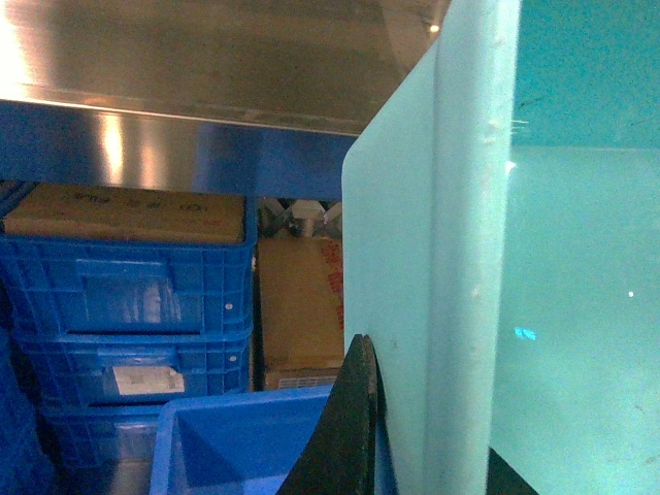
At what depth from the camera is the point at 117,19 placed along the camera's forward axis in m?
0.474

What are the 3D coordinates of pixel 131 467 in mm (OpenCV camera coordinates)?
(-364, 366, 738)

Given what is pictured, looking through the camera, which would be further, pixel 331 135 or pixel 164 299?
pixel 164 299

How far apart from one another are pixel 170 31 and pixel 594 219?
488 millimetres

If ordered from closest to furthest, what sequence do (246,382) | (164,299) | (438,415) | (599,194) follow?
(438,415)
(599,194)
(164,299)
(246,382)

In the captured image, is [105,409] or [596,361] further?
[105,409]

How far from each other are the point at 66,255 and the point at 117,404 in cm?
28.3

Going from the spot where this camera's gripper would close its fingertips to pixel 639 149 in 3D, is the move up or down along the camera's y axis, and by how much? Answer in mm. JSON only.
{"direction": "up", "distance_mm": 66}

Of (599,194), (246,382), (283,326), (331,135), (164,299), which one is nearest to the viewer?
(599,194)

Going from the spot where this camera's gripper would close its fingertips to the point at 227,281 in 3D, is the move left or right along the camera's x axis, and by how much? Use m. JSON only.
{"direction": "left", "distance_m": 0.157}

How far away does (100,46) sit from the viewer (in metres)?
0.428

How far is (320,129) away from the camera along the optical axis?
1.189ft

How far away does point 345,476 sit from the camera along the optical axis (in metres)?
0.062

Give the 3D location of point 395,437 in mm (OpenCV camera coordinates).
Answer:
(11, 34, 81)

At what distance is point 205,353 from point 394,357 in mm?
581

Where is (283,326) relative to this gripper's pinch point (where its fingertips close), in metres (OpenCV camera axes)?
(-0.124, 0.116, 0.776)

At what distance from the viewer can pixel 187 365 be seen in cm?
62.3

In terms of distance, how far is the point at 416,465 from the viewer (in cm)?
7.3

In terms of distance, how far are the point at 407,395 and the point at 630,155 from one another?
0.492 ft

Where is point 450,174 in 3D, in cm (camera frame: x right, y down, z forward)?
(1.7, -1.3, 6.2)

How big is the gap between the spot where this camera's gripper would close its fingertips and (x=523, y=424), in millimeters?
84

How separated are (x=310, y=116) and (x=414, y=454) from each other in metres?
0.352

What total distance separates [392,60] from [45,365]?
1.997 ft

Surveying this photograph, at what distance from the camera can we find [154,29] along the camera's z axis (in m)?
0.470

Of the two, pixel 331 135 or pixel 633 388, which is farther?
pixel 331 135

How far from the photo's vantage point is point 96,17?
0.469 metres

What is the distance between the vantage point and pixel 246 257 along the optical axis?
54.8 cm
